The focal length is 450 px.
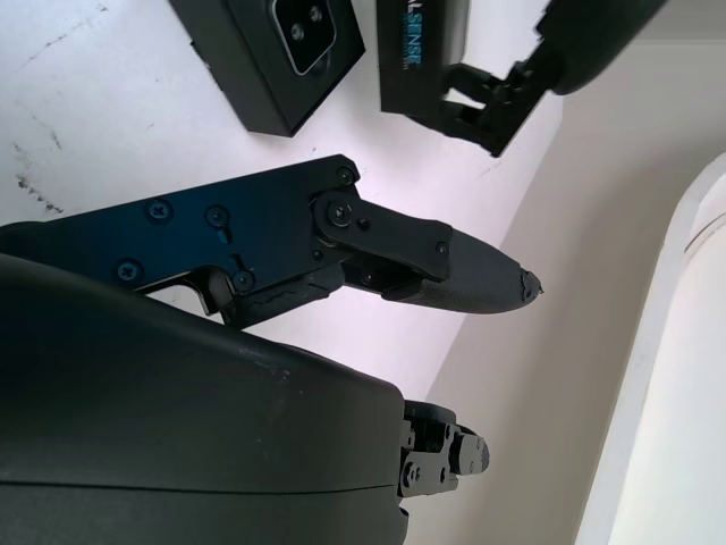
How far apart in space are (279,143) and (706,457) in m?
0.943

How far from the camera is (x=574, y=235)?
0.991m

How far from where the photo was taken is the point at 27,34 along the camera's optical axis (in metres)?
0.177

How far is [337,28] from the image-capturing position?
0.867 feet

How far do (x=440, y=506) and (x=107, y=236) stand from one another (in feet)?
2.766

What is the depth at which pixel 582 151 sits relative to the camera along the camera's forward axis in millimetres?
1064

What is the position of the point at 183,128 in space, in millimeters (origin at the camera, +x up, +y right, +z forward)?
(80, -104, 244)

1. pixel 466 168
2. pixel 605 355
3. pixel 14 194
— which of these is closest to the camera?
pixel 14 194

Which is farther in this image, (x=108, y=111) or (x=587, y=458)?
(x=587, y=458)

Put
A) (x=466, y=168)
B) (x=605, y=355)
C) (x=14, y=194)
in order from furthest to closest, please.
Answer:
1. (x=605, y=355)
2. (x=466, y=168)
3. (x=14, y=194)

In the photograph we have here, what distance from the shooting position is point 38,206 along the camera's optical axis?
19.9cm

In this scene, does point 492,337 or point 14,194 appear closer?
point 14,194

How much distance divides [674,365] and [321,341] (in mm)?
824

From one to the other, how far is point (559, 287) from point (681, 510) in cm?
44.3

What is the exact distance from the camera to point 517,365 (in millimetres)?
873

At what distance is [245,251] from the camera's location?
8.0 centimetres

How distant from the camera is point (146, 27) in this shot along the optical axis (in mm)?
212

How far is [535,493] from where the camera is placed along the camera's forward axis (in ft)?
2.575

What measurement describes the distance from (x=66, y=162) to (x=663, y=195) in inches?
44.80

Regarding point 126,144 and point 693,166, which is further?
point 693,166

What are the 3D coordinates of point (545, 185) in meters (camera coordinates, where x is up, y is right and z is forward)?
(0.205, 0.401, 1.035)

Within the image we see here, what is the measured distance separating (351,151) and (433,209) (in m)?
0.218

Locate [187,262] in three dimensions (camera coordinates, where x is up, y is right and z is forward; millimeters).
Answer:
(2, -31, 75)
